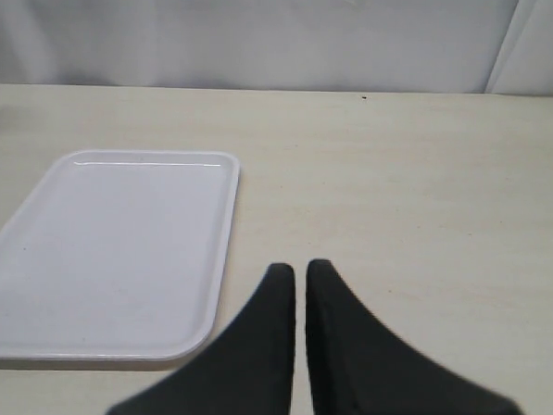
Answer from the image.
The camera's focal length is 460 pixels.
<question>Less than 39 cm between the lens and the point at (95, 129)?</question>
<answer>No</answer>
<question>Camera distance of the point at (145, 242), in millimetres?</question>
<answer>425 mm</answer>
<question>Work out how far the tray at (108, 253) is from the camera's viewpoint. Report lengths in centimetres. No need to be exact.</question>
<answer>41 cm</answer>
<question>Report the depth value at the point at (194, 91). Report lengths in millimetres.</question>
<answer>703 mm</answer>
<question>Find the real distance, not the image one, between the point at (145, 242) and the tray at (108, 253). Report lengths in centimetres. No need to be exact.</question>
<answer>3 cm</answer>
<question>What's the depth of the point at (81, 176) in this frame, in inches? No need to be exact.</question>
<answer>20 in</answer>
